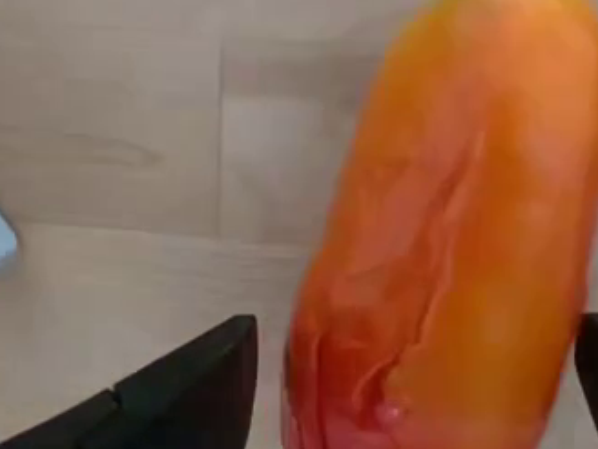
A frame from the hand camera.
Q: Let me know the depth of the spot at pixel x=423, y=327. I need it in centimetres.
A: Approx. 9.3 cm
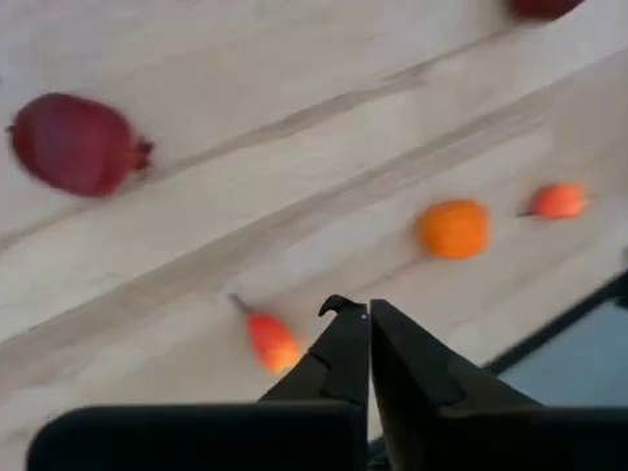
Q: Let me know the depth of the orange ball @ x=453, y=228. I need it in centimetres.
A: Approx. 26.6 cm
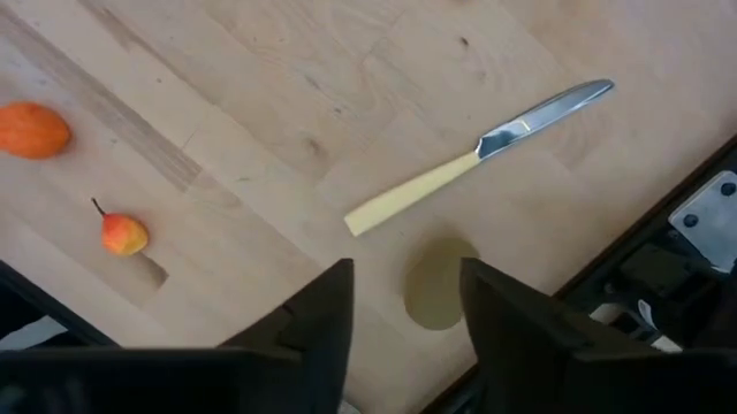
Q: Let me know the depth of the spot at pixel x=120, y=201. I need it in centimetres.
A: Approx. 30.3 cm
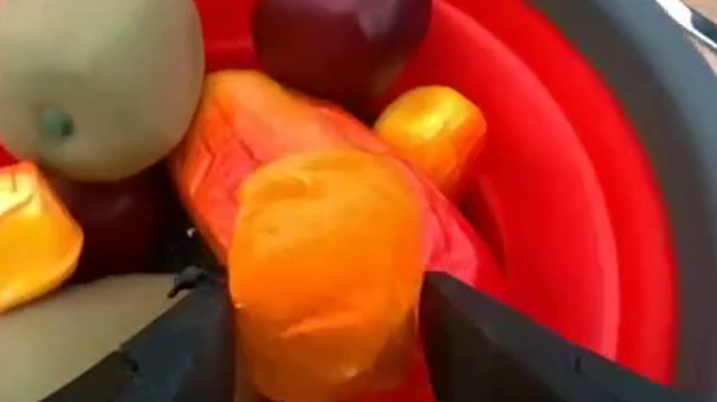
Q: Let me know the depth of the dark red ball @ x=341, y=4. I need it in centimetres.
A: Approx. 13.9 cm
